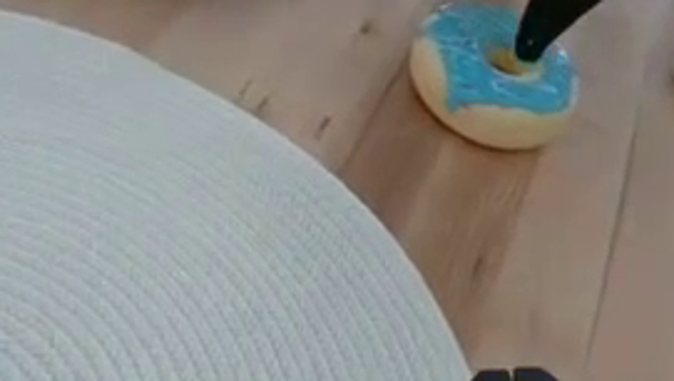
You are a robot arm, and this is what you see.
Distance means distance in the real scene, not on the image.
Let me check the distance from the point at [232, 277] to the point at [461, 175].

roughly 12.0 cm

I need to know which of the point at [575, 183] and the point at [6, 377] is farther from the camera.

the point at [575, 183]

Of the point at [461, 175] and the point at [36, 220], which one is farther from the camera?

the point at [461, 175]

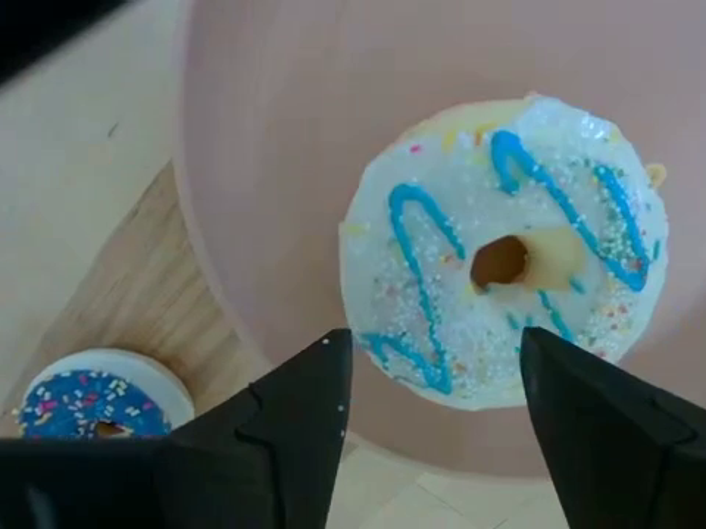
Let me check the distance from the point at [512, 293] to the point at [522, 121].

roughly 4.2 cm

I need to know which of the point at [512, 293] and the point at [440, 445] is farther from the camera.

the point at [440, 445]

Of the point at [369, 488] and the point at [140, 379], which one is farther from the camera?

the point at [369, 488]

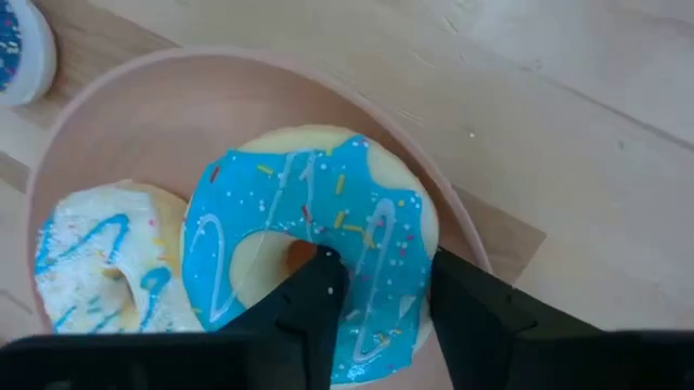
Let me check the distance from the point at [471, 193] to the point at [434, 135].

roughly 2.4 cm

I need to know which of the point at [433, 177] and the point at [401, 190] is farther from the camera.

the point at [433, 177]

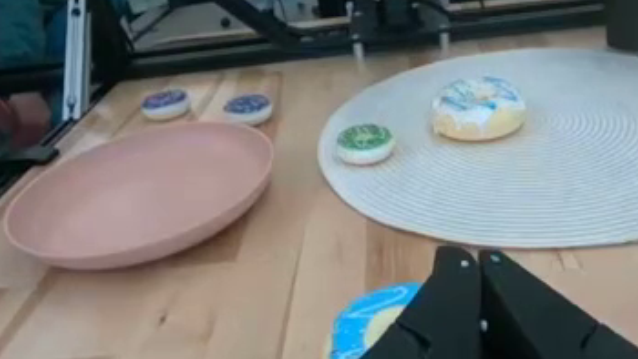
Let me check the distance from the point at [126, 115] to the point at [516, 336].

roughly 65.8 cm

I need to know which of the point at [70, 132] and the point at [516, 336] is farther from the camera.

the point at [70, 132]

